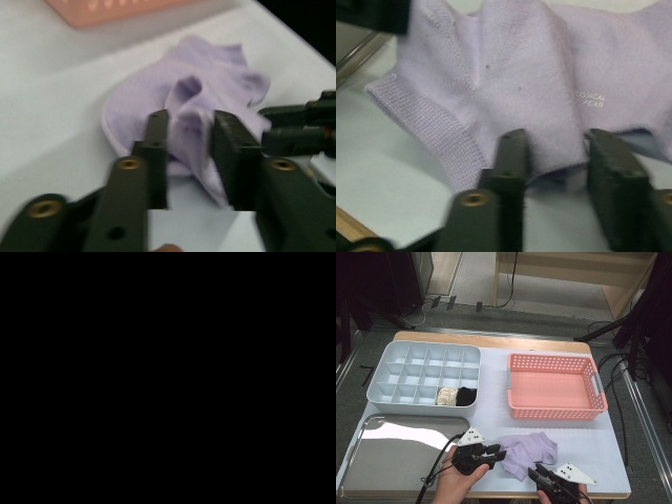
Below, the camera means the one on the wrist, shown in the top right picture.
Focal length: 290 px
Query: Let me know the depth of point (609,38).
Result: About 13.6 centimetres
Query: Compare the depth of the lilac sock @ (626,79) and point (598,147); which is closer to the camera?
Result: Point (598,147)
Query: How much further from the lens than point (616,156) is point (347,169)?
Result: About 9.3 centimetres
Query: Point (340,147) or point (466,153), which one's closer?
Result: Point (466,153)
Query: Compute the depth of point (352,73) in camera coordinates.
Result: About 23.0 centimetres
